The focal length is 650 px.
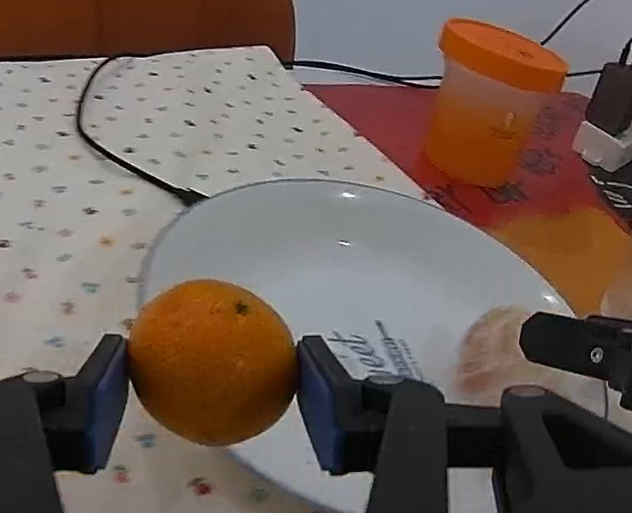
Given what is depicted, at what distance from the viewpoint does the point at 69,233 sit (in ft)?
1.03

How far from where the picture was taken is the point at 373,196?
1.143 ft

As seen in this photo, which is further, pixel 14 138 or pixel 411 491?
pixel 14 138

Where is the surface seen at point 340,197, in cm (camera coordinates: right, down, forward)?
(1.3, -3.1, 34.2)

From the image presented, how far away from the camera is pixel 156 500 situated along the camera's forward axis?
0.21 m

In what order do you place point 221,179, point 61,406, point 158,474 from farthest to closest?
point 221,179 → point 158,474 → point 61,406

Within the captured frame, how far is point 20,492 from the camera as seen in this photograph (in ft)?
0.22

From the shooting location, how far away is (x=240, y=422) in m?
0.13

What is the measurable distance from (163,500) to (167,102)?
31.8 centimetres

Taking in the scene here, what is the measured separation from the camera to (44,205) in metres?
0.33

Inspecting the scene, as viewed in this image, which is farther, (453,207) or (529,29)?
(529,29)

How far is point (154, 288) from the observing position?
247 mm

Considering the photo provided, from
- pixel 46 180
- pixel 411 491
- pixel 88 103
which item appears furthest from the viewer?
pixel 88 103

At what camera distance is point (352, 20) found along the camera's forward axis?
1.26 m

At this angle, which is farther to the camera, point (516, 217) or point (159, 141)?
point (516, 217)

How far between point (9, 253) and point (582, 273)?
36.3cm

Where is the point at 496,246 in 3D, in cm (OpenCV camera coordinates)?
(9.7, -0.4, 33.9)

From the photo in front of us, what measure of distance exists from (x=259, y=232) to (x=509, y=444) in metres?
0.23

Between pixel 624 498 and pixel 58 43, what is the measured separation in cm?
63.9

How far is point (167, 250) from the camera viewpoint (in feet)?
0.88

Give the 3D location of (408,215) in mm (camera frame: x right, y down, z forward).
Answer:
(50, -22, 349)

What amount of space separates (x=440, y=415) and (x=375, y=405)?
0.02 metres

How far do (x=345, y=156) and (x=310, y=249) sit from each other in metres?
0.15
